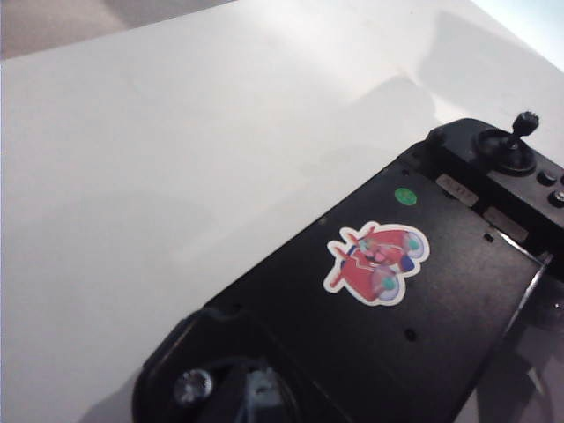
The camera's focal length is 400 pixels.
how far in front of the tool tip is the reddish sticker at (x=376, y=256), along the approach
6.6 cm

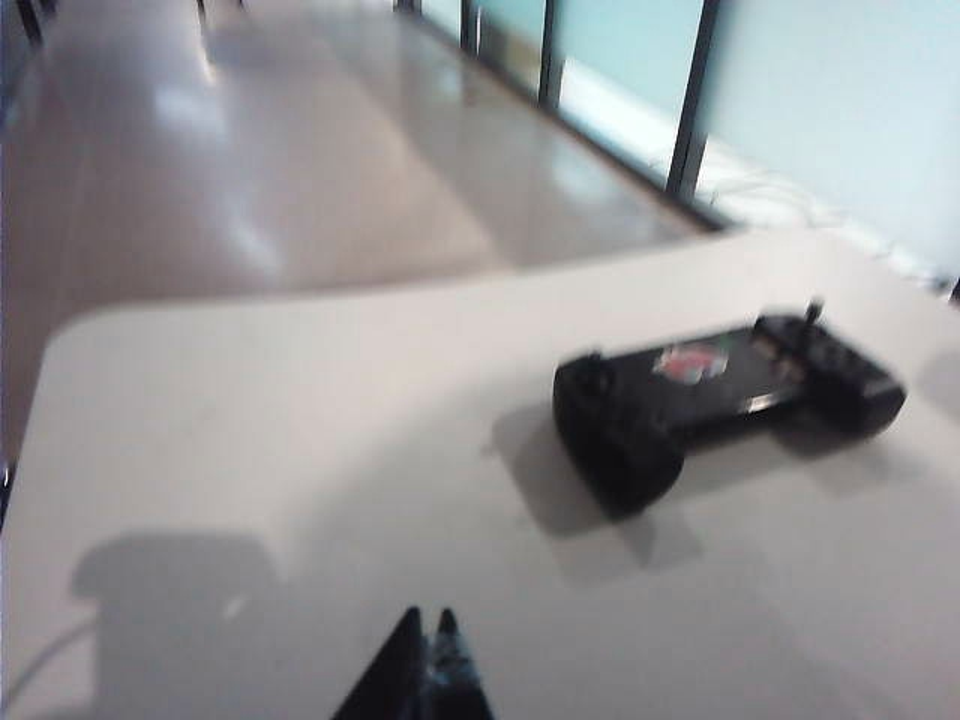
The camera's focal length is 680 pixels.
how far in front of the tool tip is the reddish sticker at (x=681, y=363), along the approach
34.3 cm

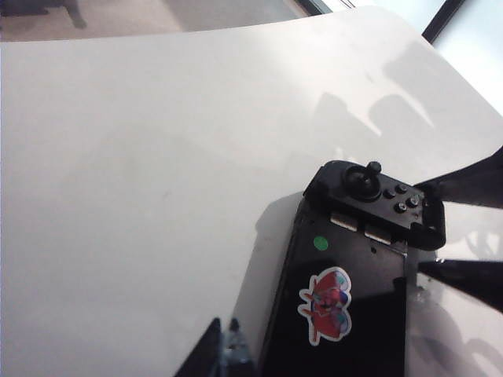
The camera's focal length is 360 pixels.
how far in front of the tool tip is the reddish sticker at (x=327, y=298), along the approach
9.4 cm

